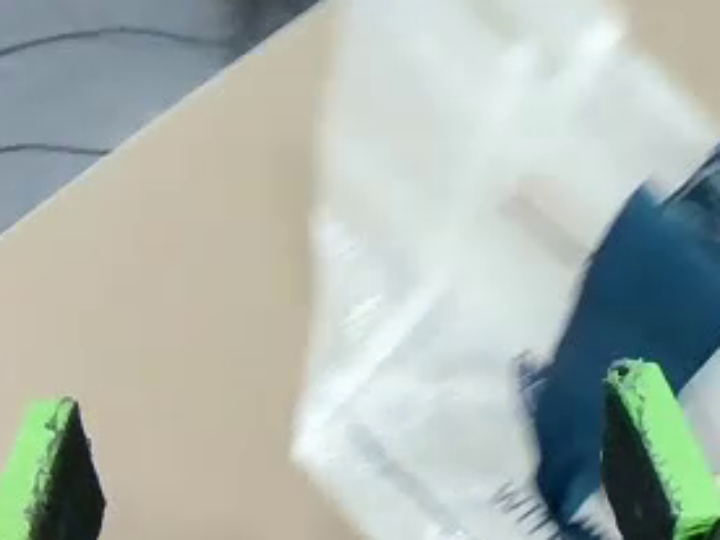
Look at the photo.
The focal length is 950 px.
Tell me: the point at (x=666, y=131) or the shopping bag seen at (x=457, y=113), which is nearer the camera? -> the point at (x=666, y=131)
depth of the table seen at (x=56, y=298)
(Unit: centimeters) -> 47.7 centimeters
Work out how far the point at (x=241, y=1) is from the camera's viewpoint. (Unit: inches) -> 60.9 inches
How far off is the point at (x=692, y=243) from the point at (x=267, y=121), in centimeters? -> 31.6 centimeters
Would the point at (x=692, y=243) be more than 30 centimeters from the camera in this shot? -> no
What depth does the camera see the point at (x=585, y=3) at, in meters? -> 0.245 meters
